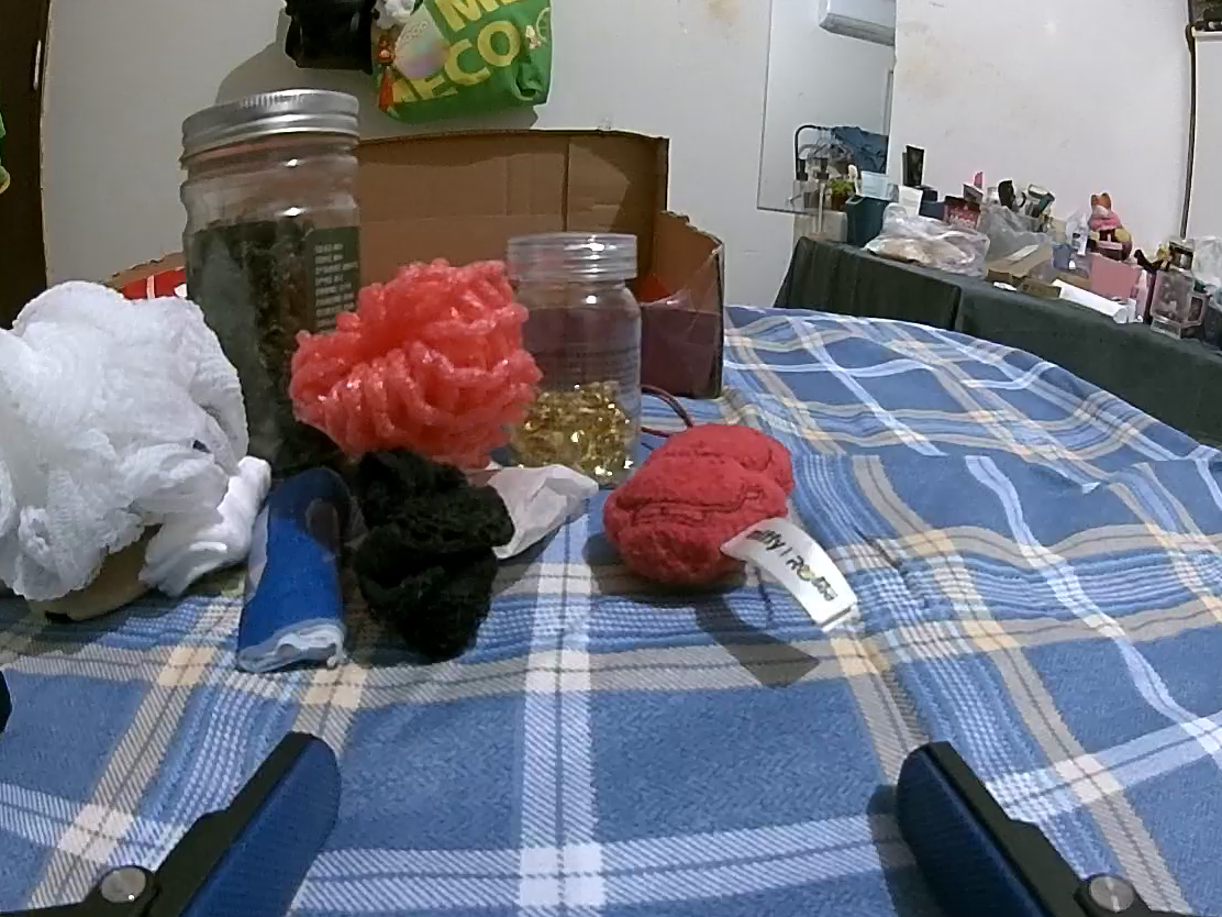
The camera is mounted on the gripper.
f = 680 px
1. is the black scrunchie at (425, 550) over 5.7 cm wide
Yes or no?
no
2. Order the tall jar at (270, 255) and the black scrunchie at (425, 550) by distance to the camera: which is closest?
the black scrunchie
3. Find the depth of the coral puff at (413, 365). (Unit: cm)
about 13.3 cm
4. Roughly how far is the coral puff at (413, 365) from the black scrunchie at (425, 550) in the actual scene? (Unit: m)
about 0.040 m
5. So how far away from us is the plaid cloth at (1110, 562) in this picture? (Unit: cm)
about 17.8 cm
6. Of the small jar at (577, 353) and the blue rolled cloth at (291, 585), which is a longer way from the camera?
the small jar
